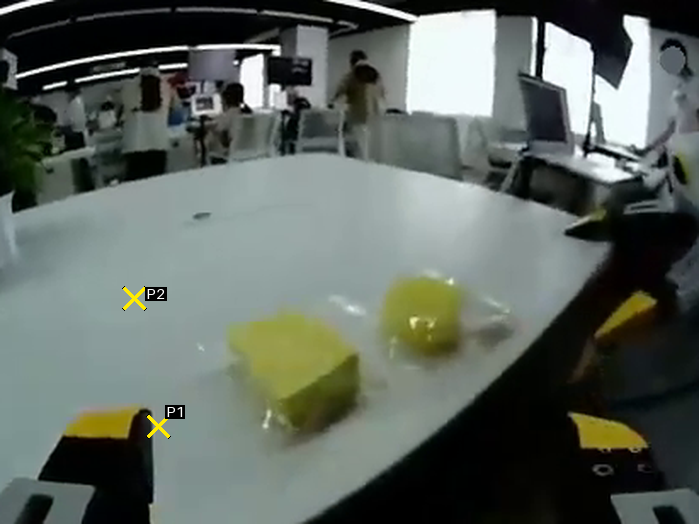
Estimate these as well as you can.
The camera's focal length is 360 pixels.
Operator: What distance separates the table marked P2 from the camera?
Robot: The camera is 0.38 meters from the table marked P2.
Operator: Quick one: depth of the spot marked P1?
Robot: Somewhere near 0.22 meters.
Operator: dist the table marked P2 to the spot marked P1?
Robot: About 0.21 meters.
